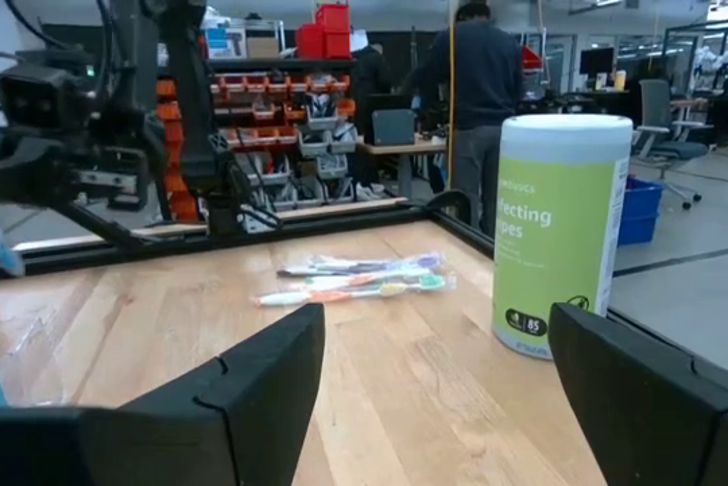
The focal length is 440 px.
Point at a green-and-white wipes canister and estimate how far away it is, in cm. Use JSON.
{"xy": [564, 150], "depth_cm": 33.5}
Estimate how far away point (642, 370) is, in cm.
7.1
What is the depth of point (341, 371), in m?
0.402
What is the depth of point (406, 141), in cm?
242.6
